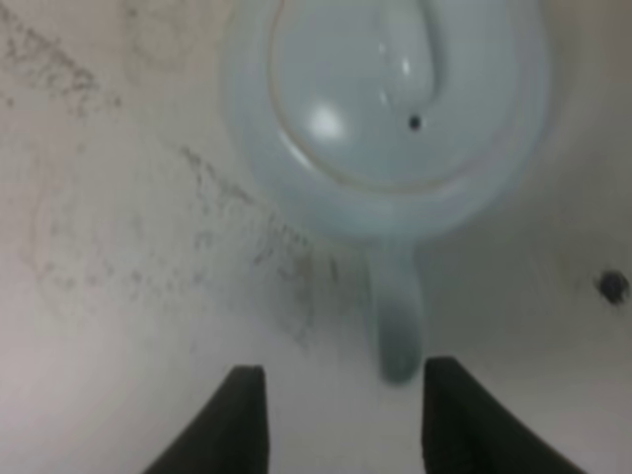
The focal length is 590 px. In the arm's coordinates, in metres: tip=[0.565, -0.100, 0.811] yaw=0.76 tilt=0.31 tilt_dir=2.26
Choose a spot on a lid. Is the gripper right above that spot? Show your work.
Lid: pixel (389, 88)
Spot straight below the gripper: (324, 320)
Offset right in the image ≈ 0.021 m
Offset up in the image ≈ 0.071 m
Image right, in the arm's axes = (cos(yaw), sin(yaw)) = (cos(0.76), sin(0.76)) = (0.725, 0.689)
Image up, in the arm's axes = (-sin(yaw), cos(yaw)) = (-0.689, 0.725)
Move = offset right * image right + offset up * image up = 0.021 * (0.725, 0.689) + 0.071 * (-0.689, 0.725) = (-0.034, 0.066) m
Goal = tip + move = (0.565, -0.100) + (-0.034, 0.066) = (0.531, -0.034) m
Distance to move = sqrt((-0.034)^2 + 0.066^2) = 0.074 m
Lined up (within 0.02 m)? 0.074 >= 0.02, so no
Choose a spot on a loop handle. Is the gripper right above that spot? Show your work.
Loop handle: pixel (395, 331)
Spot straight below the gripper: (324, 320)
Offset right in the image ≈ 0.023 m
Offset up in the image ≈ -0.004 m
Image right, in the arm's axes = (cos(yaw), sin(yaw)) = (cos(0.76), sin(0.76)) = (0.725, 0.689)
Image up, in the arm's axes = (-sin(yaw), cos(yaw)) = (-0.689, 0.725)
Move = offset right * image right + offset up * image up = 0.023 * (0.725, 0.689) + (-0.004) * (-0.689, 0.725) = (0.019, 0.013) m
Goal = tip + move = (0.565, -0.100) + (0.019, 0.013) = (0.584, -0.087) m
Distance to move = sqrt(0.019^2 + 0.013^2) = 0.023 m
Lined up (within 0.02 m)? 0.023 >= 0.02, so no
